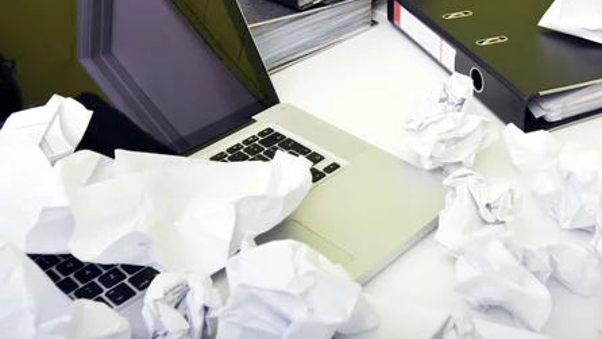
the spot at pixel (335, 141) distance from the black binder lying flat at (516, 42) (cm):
26
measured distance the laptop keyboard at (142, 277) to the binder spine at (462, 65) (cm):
47
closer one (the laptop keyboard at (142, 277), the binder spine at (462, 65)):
laptop keyboard
